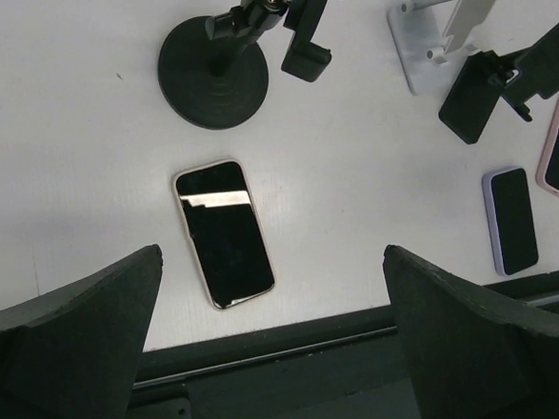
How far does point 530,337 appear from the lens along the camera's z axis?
6.4cm

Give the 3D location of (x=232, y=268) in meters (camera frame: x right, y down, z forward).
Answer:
(-0.049, 0.062, 0.395)

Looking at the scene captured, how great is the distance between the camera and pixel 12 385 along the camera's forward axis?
65 mm

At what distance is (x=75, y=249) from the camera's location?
0.345 m

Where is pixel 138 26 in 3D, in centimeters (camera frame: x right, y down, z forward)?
(-13.5, -17.6, 35.4)

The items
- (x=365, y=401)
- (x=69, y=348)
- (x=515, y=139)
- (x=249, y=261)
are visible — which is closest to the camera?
(x=69, y=348)

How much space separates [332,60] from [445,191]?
22.7cm

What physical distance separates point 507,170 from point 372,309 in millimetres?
275

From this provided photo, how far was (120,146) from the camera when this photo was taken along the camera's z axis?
1.162 feet

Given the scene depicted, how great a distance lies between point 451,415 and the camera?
9.2 centimetres

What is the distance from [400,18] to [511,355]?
0.475 m

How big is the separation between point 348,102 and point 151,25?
226 millimetres

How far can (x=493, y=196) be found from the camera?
513 millimetres

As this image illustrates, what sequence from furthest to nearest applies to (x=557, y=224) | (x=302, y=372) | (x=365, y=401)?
(x=557, y=224) > (x=365, y=401) > (x=302, y=372)

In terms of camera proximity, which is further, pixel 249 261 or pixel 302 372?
pixel 302 372

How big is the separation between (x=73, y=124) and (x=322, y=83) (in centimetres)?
26.2

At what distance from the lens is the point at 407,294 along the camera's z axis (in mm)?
123

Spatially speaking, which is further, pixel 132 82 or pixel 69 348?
pixel 132 82

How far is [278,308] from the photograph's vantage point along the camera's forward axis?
419 mm

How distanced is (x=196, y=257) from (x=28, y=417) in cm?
31.2

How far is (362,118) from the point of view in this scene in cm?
44.7

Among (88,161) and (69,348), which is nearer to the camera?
(69,348)

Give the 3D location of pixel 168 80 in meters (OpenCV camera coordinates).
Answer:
(-0.107, -0.124, 0.357)
